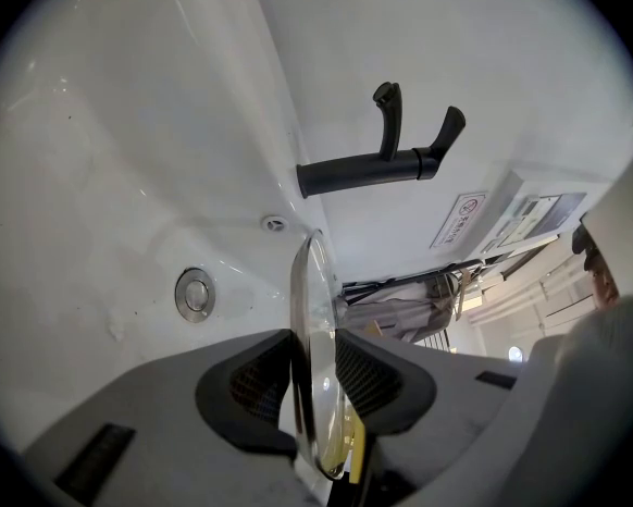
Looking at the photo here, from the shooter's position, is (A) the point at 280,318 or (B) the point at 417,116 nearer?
(B) the point at 417,116

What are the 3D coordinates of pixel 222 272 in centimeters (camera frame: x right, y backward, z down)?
(-12.5, -20.2, 2.6)

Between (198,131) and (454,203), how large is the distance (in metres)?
0.548

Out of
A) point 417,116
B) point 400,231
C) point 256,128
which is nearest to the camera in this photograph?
point 256,128

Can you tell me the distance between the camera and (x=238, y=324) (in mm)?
219

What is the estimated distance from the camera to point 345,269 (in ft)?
1.955

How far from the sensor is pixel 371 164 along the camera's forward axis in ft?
0.592

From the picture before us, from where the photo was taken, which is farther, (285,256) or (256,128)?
(285,256)

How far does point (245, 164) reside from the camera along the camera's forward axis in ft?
0.394

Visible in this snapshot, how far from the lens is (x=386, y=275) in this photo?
692 millimetres

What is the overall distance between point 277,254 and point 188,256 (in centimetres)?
11.4

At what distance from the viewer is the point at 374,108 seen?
0.185 m

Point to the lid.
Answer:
(313, 294)

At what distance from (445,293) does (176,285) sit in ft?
3.629

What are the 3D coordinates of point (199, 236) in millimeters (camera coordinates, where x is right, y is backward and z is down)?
(-134, -164, -19)

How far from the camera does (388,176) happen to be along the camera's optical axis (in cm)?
18.8

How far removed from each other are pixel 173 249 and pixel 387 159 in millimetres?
260

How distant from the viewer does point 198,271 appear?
166 millimetres

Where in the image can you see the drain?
(194,294)
